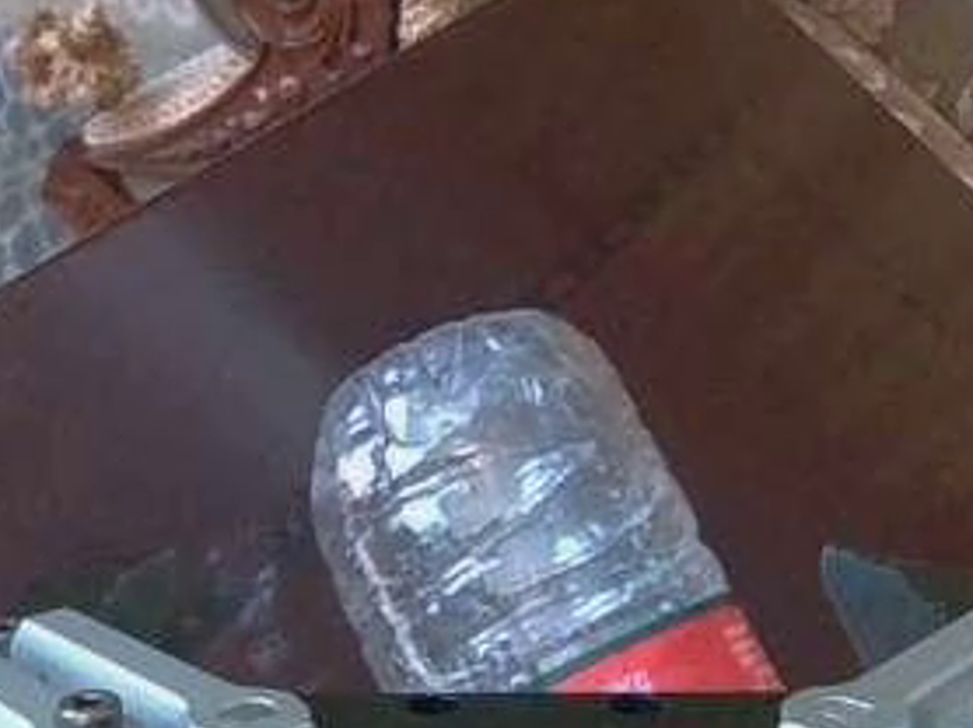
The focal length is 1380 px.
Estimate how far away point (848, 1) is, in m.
1.315
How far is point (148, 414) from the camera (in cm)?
27.6
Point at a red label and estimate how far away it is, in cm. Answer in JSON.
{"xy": [701, 656], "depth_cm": 22.1}
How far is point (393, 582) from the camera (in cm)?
23.6
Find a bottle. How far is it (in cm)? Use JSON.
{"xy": [509, 533], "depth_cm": 23.0}
